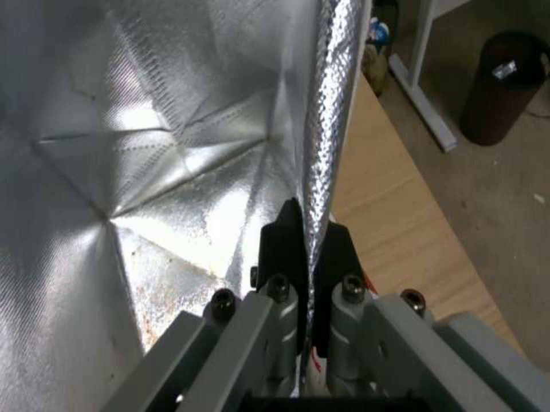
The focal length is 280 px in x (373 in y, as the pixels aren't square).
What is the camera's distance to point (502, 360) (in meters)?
0.07

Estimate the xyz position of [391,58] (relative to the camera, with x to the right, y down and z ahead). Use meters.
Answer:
(0.583, -0.561, 1.382)

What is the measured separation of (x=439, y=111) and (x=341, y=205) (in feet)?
3.71

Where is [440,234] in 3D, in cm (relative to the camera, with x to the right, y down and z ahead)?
(20.5, 2.5, 34.2)

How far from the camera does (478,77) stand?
1.05 m

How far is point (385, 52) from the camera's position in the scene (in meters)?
1.24

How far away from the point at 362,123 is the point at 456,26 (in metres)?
1.43

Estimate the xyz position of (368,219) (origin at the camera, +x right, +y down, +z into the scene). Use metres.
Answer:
(0.124, 0.012, 0.370)

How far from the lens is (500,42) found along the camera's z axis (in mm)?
1045

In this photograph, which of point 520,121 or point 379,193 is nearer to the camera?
point 379,193

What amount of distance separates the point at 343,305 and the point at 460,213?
1.18 meters

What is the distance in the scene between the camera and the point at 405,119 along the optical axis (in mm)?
1273

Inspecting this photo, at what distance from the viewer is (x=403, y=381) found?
0.231ft

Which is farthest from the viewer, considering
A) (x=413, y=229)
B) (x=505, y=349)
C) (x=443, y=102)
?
(x=443, y=102)

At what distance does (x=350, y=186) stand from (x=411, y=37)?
4.563 ft

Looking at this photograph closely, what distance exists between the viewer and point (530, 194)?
1.02 m

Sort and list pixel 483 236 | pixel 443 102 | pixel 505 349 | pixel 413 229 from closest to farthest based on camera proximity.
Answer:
pixel 505 349
pixel 413 229
pixel 483 236
pixel 443 102

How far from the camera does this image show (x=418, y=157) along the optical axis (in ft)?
3.88

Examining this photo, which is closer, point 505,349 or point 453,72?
point 505,349

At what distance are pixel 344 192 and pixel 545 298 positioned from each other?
3.116ft

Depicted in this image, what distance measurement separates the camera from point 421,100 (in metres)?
1.25

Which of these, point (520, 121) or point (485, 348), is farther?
point (520, 121)

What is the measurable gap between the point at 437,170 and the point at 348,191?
37.24 inches
